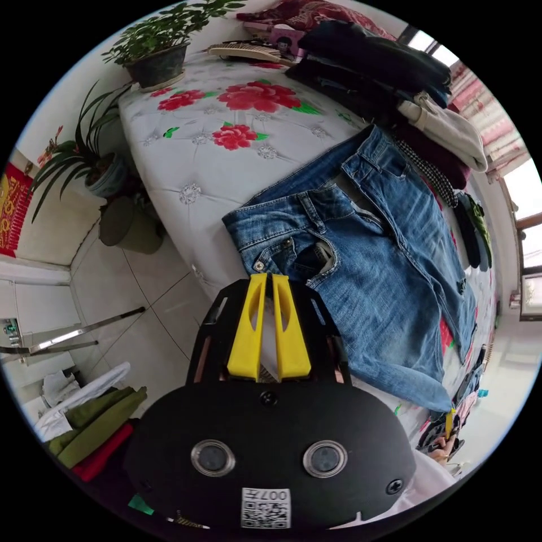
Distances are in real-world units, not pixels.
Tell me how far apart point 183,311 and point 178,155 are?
936 millimetres

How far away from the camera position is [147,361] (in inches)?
31.99

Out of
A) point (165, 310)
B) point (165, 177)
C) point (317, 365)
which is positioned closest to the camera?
point (317, 365)

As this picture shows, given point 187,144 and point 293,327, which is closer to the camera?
point 293,327

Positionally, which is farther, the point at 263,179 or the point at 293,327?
the point at 263,179

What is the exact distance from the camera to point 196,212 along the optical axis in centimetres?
18.1

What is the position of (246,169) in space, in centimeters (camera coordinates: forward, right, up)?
(19.6, -3.8, 15.2)

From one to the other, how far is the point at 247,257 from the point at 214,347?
0.385 feet

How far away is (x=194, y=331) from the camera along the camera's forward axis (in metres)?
0.904

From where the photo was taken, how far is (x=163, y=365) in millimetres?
837

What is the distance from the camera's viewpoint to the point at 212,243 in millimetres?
182

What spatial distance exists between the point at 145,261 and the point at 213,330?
3.810ft

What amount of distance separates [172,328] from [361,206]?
1126 mm

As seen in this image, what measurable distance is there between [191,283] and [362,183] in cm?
99.2

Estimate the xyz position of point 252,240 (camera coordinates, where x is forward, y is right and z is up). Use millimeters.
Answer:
(173, -23, 39)

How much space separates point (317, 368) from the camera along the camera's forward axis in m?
0.061

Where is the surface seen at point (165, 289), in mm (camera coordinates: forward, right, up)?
(891, -692, -86)

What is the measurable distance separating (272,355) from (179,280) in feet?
3.079

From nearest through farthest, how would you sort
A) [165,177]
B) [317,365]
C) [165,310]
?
1. [317,365]
2. [165,177]
3. [165,310]

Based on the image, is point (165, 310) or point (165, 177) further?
point (165, 310)

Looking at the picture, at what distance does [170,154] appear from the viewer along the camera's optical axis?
179 mm

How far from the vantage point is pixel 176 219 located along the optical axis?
0.602ft

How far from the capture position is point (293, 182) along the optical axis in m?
0.199
